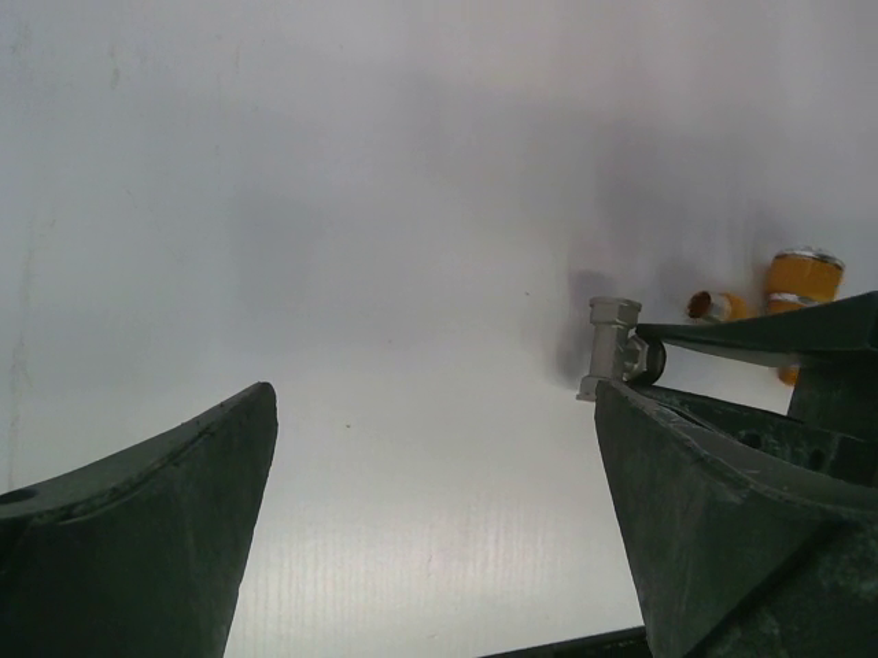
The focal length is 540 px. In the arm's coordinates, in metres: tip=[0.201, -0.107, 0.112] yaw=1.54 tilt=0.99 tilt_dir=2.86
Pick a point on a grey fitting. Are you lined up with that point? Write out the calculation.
Grey fitting: at (618, 357)
Spot straight below the gripper: (357, 385)
Offset right in the image ≈ 0.128 m
Offset up in the image ≈ 0.012 m
Image right, in the arm's axes = (cos(yaw), sin(yaw)) = (cos(1.54), sin(1.54)) = (0.031, 1.000)
Image up, in the arm's axes = (-sin(yaw), cos(yaw)) = (-1.000, 0.031)
Move = offset right · image right + offset up · image up = 0.128 · (0.031, 1.000) + 0.012 · (-1.000, 0.031) = (-0.008, 0.128) m
Goal = tip + move = (0.201, -0.107) + (-0.008, 0.128) = (0.193, 0.021) m
Distance to move = √((-0.008)² + 0.128²) = 0.128 m
Lined up (within 0.02 m)? 0.128 ≥ 0.02, so no
